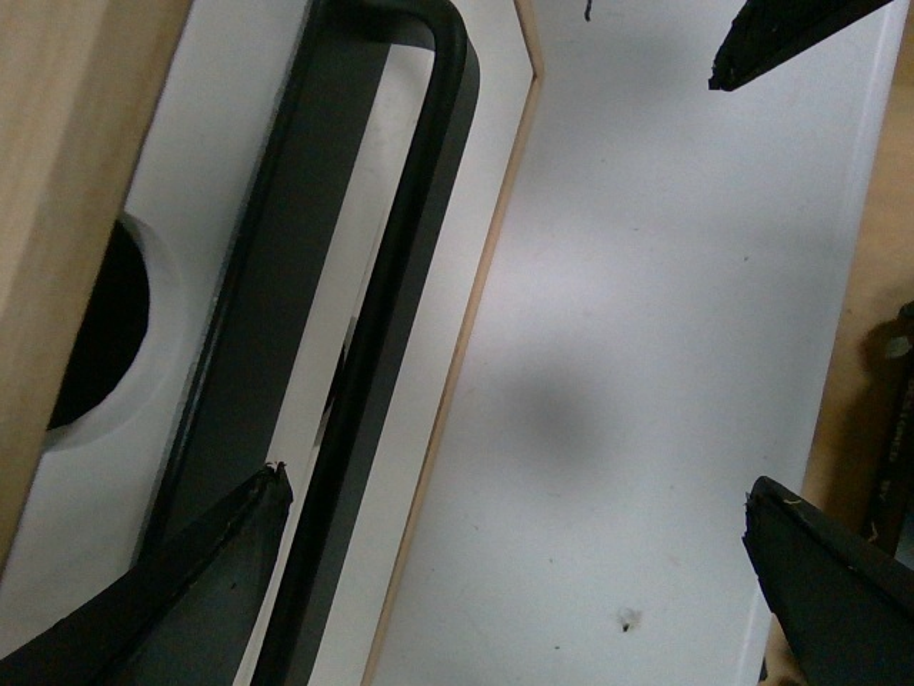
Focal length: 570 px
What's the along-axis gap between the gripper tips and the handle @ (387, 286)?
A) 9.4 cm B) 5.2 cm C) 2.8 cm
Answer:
C) 2.8 cm
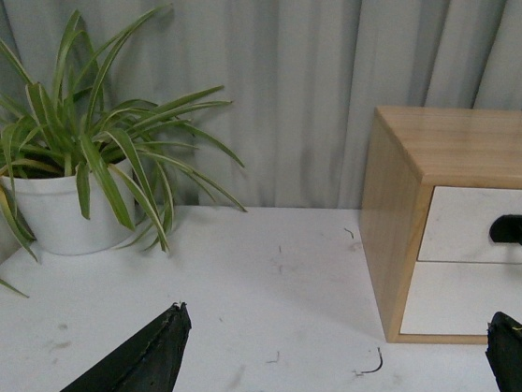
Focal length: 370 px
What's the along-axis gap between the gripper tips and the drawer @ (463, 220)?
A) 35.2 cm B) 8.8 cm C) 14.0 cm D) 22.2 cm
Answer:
D) 22.2 cm
